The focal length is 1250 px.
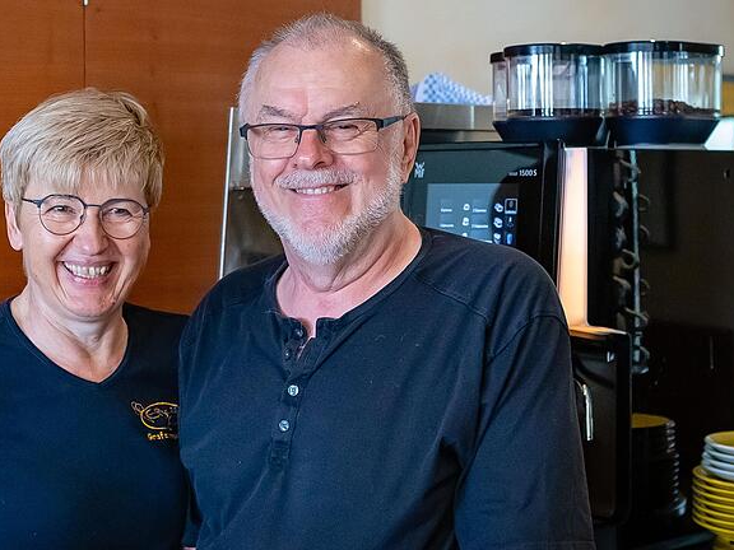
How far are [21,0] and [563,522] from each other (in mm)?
1633

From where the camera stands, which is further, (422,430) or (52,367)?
(52,367)

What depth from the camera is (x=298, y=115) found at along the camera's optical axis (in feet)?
4.86

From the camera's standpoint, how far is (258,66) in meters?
1.56

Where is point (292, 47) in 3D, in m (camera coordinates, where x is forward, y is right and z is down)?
(1.51, -0.09, -0.27)

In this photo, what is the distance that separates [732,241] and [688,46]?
338mm

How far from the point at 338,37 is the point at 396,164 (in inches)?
6.7

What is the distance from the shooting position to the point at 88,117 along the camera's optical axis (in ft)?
5.59

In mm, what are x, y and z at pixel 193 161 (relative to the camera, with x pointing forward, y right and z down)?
(2742, -380, -249)

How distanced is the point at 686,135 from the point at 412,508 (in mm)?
983

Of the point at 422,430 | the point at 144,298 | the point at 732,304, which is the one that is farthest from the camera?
the point at 144,298

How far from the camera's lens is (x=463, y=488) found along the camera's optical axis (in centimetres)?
140

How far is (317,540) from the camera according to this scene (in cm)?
140

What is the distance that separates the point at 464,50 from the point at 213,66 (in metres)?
0.87

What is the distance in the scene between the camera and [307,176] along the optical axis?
58.1 inches

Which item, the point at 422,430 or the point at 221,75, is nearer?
the point at 422,430

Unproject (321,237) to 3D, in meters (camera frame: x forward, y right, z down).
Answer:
(1.48, -0.05, -0.04)

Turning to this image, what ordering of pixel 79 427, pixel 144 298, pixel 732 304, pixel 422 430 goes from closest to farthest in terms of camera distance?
pixel 422 430
pixel 79 427
pixel 732 304
pixel 144 298

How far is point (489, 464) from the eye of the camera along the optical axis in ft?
4.49

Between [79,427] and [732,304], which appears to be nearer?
[79,427]

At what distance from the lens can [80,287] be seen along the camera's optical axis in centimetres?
169

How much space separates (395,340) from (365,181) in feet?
0.65

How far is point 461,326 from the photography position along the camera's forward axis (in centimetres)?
142
